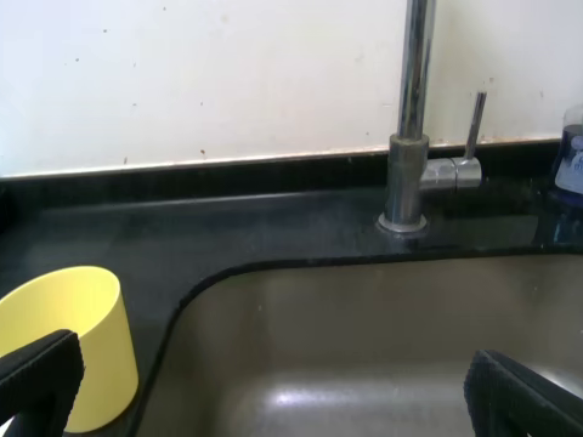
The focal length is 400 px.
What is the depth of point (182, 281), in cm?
37.4
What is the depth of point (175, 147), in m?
0.49
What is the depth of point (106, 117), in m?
0.47
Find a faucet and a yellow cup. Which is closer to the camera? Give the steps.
Faucet: at (417, 174), depth ≈ 38.5 cm
Yellow cup: at (69, 299), depth ≈ 26.3 cm
Comparison: 26.3 < 38.5
Answer: yellow cup
